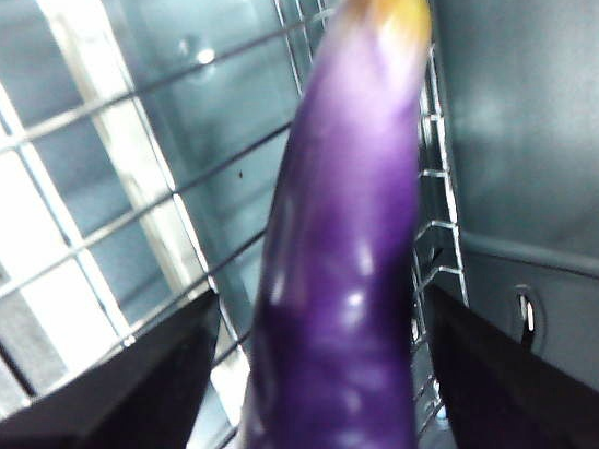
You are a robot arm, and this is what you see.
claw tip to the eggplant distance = 3.2 cm
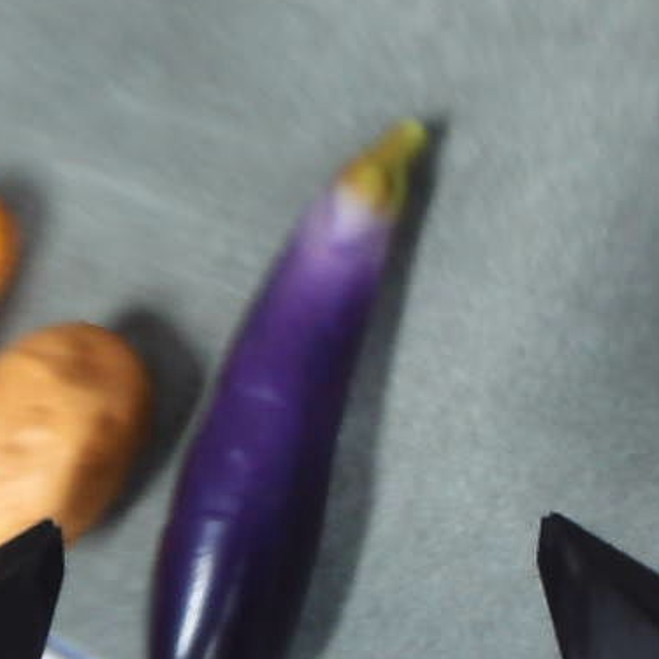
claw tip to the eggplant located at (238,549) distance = 10.3 cm
